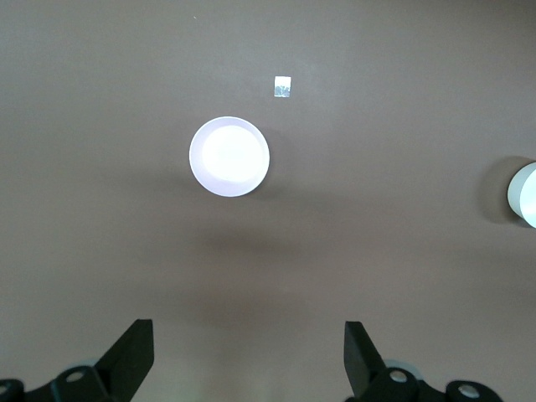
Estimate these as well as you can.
Measured from the fingertips, the white bowl at pixel (228, 156) is 0.392 m away.
